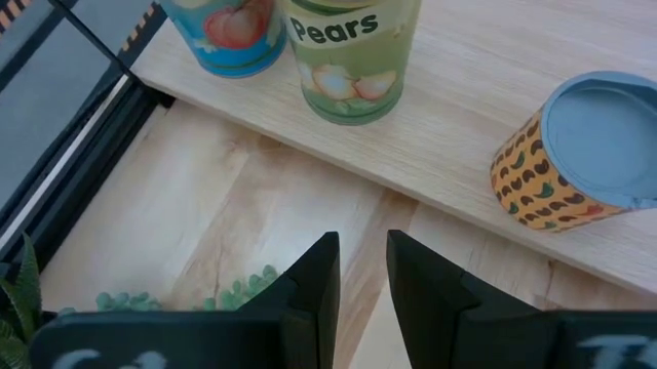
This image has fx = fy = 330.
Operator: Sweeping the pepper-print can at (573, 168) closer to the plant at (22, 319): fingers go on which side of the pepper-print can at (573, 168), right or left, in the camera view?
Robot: Right
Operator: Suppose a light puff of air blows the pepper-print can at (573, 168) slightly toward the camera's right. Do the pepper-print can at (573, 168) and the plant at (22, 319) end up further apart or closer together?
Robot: Further apart
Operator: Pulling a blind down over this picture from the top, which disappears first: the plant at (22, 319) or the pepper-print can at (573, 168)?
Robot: The pepper-print can
